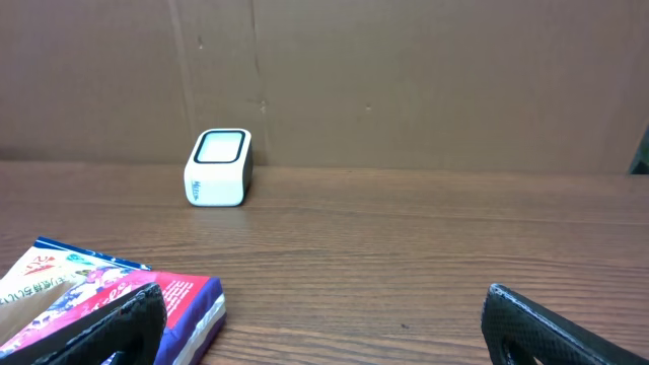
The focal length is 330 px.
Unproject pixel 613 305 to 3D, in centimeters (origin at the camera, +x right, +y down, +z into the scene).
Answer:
(28.7, 12.3, 32.2)

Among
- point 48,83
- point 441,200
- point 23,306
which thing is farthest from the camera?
point 48,83

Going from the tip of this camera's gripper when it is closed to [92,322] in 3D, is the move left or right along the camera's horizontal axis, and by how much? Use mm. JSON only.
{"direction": "left", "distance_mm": 48}

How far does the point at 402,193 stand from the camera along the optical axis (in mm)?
537

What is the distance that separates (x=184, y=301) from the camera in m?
0.261

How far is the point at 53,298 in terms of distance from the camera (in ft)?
0.896

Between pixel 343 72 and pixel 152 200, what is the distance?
15.01 inches

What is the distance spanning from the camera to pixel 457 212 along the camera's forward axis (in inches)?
18.99

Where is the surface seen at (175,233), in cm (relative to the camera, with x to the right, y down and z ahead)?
(-19.8, 7.1, 44.6)

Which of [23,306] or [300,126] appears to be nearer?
[23,306]

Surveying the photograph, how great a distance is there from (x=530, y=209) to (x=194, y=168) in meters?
0.505

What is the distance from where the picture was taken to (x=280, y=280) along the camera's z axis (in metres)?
0.361

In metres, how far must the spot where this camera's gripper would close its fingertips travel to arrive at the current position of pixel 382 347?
0.226

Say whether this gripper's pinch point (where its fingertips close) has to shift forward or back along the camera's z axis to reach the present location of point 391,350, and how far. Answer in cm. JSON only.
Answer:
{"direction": "forward", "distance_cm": 18.7}

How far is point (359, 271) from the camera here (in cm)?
37.3

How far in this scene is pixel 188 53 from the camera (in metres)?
0.577

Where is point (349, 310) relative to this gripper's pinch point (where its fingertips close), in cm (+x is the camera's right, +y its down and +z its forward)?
(2.7, 9.2, 22.7)

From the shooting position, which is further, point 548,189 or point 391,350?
point 548,189

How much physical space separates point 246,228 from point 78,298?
0.695 feet

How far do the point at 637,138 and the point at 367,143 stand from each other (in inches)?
18.16

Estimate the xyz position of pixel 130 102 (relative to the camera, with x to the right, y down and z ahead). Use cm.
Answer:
(-36.7, -15.0, 62.8)

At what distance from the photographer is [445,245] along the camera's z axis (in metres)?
0.410

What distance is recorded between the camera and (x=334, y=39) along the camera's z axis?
1.787ft

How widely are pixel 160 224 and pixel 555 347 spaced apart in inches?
19.11

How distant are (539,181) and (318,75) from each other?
0.427 metres

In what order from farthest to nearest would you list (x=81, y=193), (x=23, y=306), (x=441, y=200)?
(x=81, y=193) → (x=441, y=200) → (x=23, y=306)

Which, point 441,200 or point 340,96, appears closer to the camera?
point 441,200
